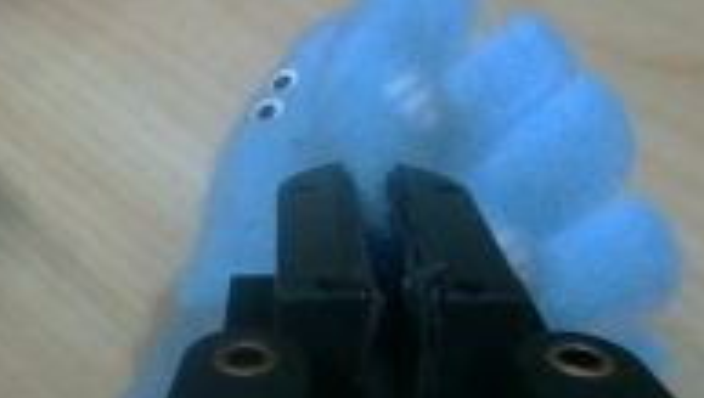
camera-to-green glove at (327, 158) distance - Green glove not visible.
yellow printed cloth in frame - No.
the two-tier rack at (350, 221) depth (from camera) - Two-tier rack not found.
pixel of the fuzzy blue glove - (501, 111)
